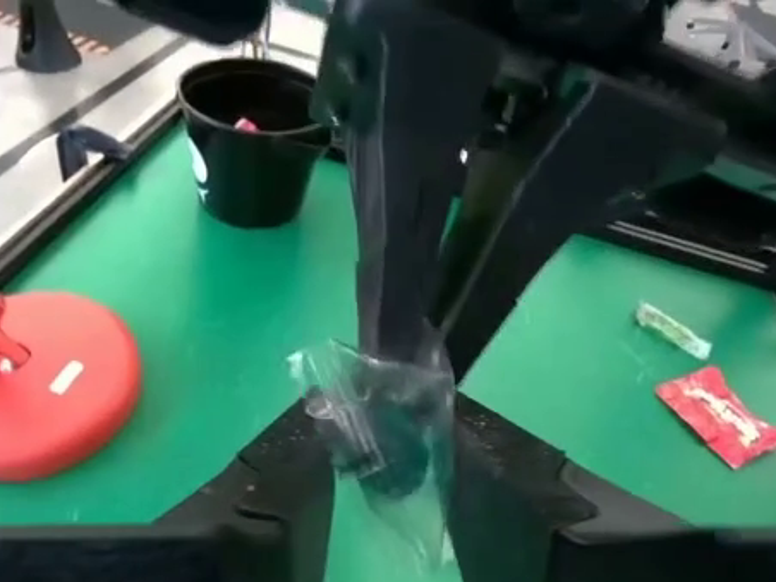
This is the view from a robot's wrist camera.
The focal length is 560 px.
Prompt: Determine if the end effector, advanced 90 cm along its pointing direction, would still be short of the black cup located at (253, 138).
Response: no

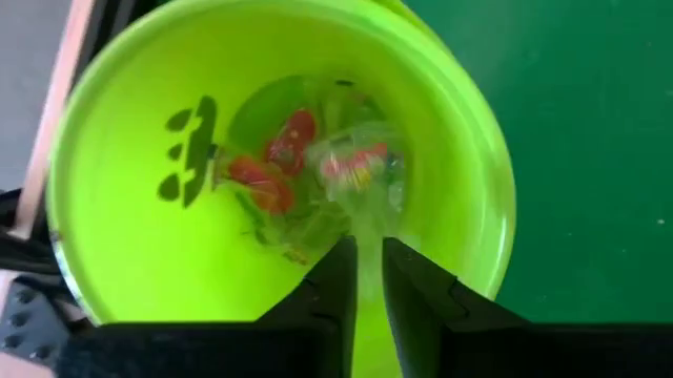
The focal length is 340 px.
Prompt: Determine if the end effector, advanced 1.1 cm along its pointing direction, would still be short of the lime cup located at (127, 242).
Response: yes

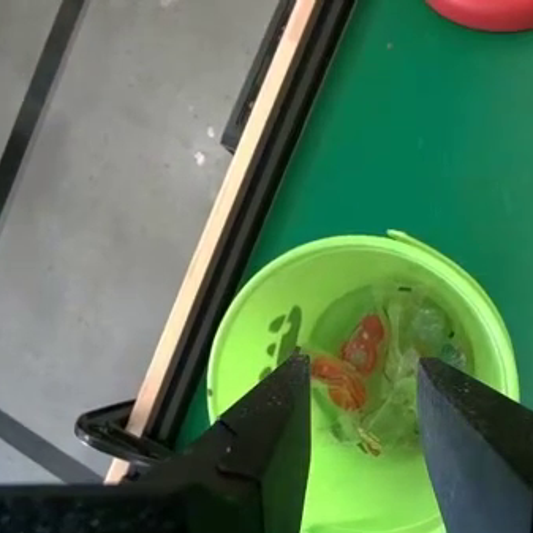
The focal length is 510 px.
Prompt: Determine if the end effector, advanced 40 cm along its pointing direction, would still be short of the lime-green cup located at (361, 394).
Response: no

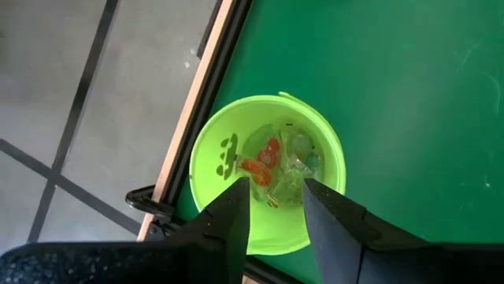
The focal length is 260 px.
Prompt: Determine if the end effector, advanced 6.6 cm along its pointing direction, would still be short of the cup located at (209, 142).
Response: yes

